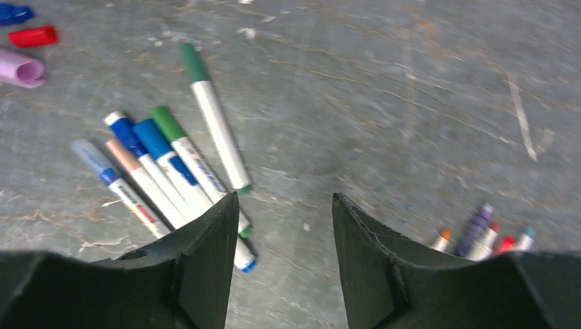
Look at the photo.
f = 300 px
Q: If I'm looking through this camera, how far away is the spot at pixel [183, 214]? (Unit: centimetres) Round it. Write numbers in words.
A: twenty-four centimetres
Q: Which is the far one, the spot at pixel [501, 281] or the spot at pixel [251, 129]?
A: the spot at pixel [251, 129]
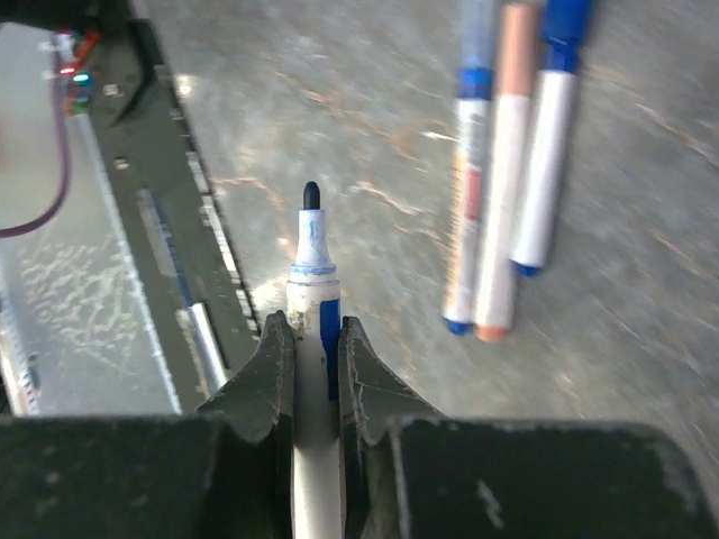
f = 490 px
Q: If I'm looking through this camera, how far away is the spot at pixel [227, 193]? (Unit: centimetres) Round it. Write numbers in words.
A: thirty centimetres
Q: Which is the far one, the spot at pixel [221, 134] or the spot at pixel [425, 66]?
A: the spot at pixel [221, 134]
